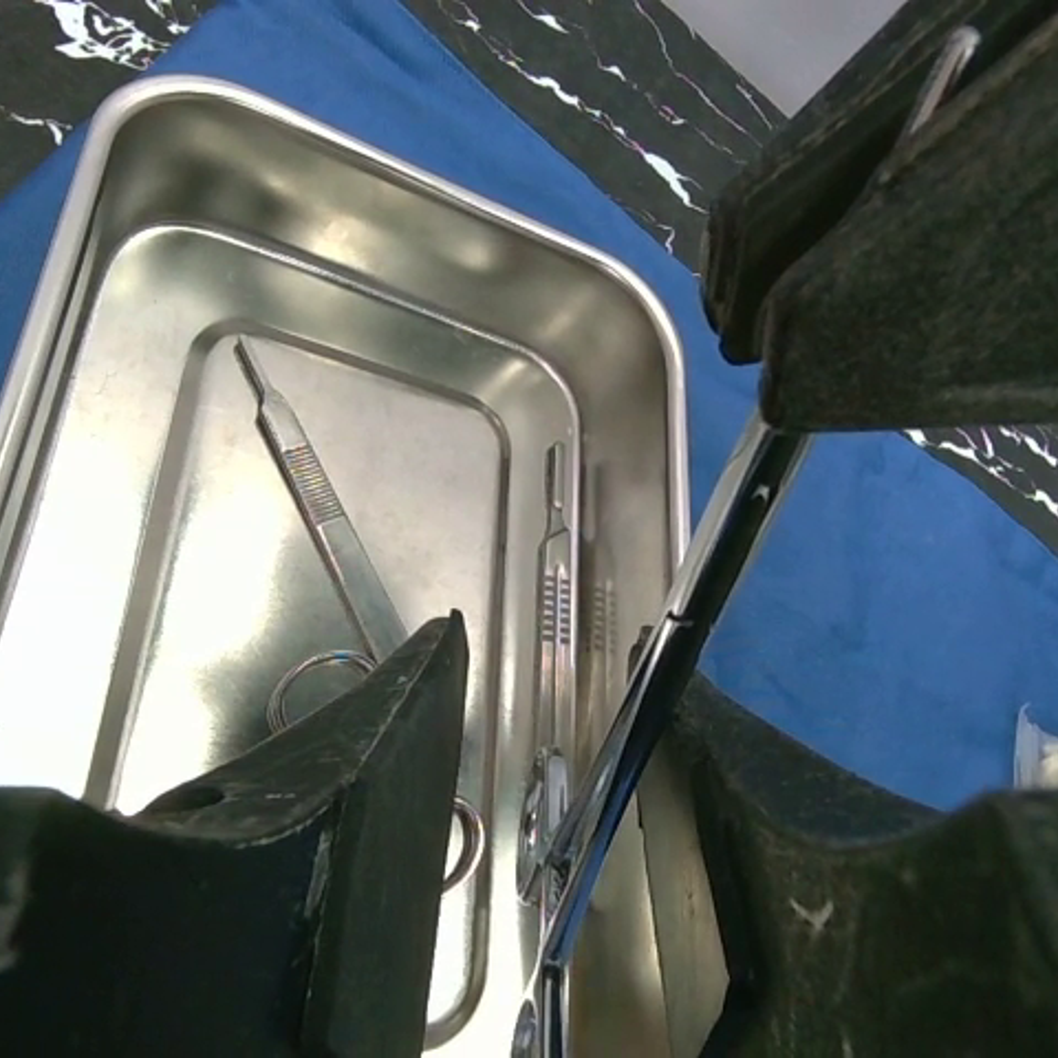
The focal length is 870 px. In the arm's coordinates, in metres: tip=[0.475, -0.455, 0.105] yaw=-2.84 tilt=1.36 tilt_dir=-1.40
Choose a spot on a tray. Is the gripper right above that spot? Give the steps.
Tray: pixel (135, 583)
Going straight down, the gripper lands at: (365, 732)
Offset right in the picture ≈ -0.058 m
Offset up in the picture ≈ 0.025 m
Picture right, in the arm's axes = (cos(yaw), sin(yaw)) = (cos(-2.84), sin(-2.84)) = (-0.955, -0.297)
Picture up, in the arm's axes = (-sin(yaw), cos(yaw)) = (0.297, -0.955)
Move = offset right · picture right + offset up · picture up = -0.058 · (-0.955, -0.297) + 0.025 · (0.297, -0.955) = (0.063, -0.007) m
New position = tip + move = (0.475, -0.455) + (0.063, -0.007) = (0.538, -0.462) m
Distance to move = √(0.063² + (-0.007)²) = 0.063 m
Lined up (within 0.02 m)? 0.063 ≥ 0.02, so no
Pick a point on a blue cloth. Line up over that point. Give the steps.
Blue cloth: pixel (900, 618)
Going straight down, the gripper lands at: (365, 732)
Offset right in the picture ≈ 0.205 m
Offset up in the picture ≈ 0.068 m
Picture right, in the arm's axes = (cos(yaw), sin(yaw)) = (cos(-2.84), sin(-2.84)) = (-0.955, -0.297)
Picture up, in the arm's axes = (-sin(yaw), cos(yaw)) = (0.297, -0.955)
Move = offset right · picture right + offset up · picture up = 0.205 · (-0.955, -0.297) + 0.068 · (0.297, -0.955) = (-0.176, -0.126) m
New position = tip + move = (0.475, -0.455) + (-0.176, -0.126) = (0.299, -0.581) m
Distance to move = √((-0.176)² + (-0.126)²) = 0.216 m
Lined up already (within 0.02 m)? 0.216 ≥ 0.02, so no
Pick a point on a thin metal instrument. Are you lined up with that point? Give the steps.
Thin metal instrument: pixel (340, 549)
Going straight down, the gripper lands at: (365, 732)
Offset right in the picture ≈ -0.013 m
Offset up in the picture ≈ 0.044 m
Picture right, in the arm's axes = (cos(yaw), sin(yaw)) = (cos(-2.84), sin(-2.84)) = (-0.955, -0.297)
Picture up, in the arm's axes = (-sin(yaw), cos(yaw)) = (0.297, -0.955)
Move = offset right · picture right + offset up · picture up = -0.013 · (-0.955, -0.297) + 0.044 · (0.297, -0.955) = (0.025, -0.038) m
New position = tip + move = (0.475, -0.455) + (0.025, -0.038) = (0.500, -0.493) m
Distance to move = √(0.025² + (-0.038)²) = 0.045 m
Lined up (within 0.02 m)? 0.045 ≥ 0.02, so no
